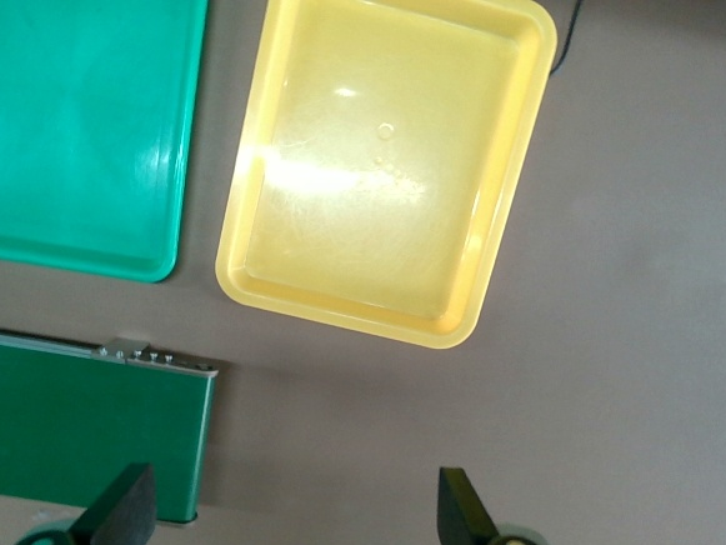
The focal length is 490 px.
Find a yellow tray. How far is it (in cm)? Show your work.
Location: (392, 109)
Opposite edges: (245, 121), (516, 181)
Size in pixels = sqrt((516 - 245)^2 + (181 - 121)^2) = 278 px
Real size ≈ 26.2 cm
Distance = focal length * real size / size in pixels = 490 * 26.2 / 278 = 46.2 cm
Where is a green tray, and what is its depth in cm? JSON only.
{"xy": [61, 99], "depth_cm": 46.6}
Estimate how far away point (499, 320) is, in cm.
51.1
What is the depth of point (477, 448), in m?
0.535
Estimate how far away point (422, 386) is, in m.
0.522
